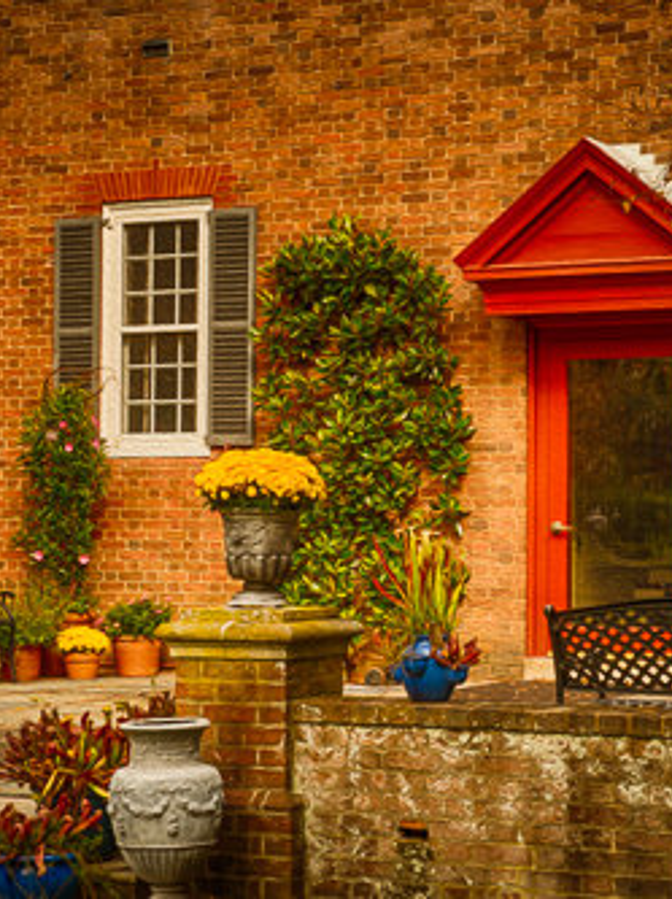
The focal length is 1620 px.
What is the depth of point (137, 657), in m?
11.898
